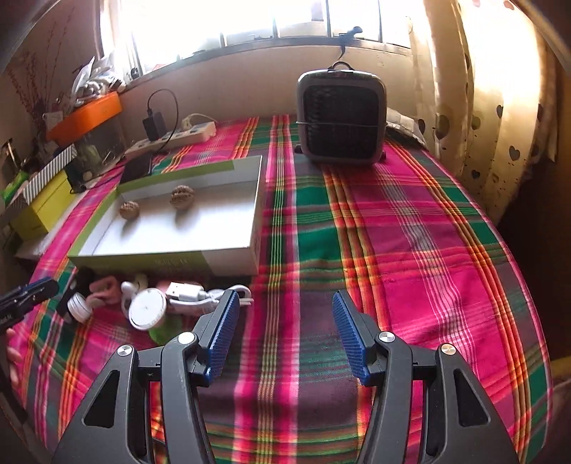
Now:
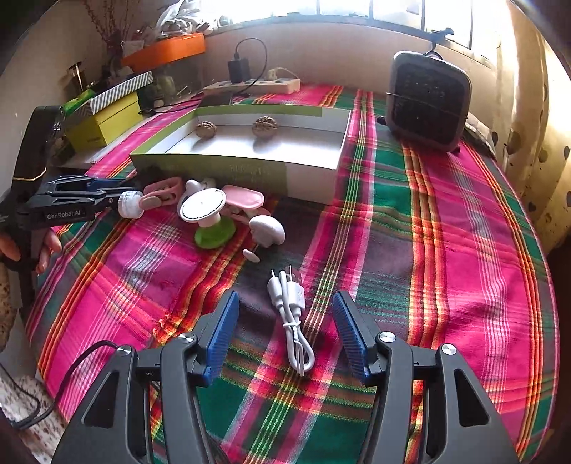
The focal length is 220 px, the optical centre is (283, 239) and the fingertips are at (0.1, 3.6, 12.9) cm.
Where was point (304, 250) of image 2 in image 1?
[241, 331]
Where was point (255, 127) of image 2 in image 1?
[172, 200]
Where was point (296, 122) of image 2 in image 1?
[212, 181]
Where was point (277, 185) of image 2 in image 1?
[202, 267]
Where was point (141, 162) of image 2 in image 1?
[78, 262]
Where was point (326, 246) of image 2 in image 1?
[260, 322]
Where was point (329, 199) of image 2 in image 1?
[254, 269]
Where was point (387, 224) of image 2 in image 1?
[316, 279]
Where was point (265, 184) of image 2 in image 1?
[192, 267]
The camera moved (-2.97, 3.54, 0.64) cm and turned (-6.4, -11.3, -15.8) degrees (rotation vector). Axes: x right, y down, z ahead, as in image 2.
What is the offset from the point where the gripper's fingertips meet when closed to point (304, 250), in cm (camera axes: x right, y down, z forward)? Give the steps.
Same point in image 1: (241, 331)
Lens distortion: too large to triangulate
Depth ≈ 15.2 cm
Right of the camera = (x − centre x) × depth / focal length = (304 − 283) × 15.2 / 220 = 1.5 cm
Down from the camera = (y − centre y) × depth / focal length = (250 − 239) × 15.2 / 220 = 0.8 cm
From the fingertips = (right, down, depth) − fingertips = (1.5, 0.8, 15.2) − (0.1, 3.6, 12.9) = (1.4, -2.8, 2.3) cm
Between the fingers? no
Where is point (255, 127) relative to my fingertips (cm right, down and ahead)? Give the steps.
Same point in image 1: (172, 200)
Lens distortion: too large to triangulate
Depth ≈ 24.2 cm
Right of the camera ≈ -3.5 cm
Down from the camera ≈ -13.7 cm
From the fingertips = (right, down, depth) − fingertips = (-3.5, -13.7, 24.2) − (0.1, 3.6, 12.9) = (-3.6, -17.3, 11.3) cm
Between the fingers? no
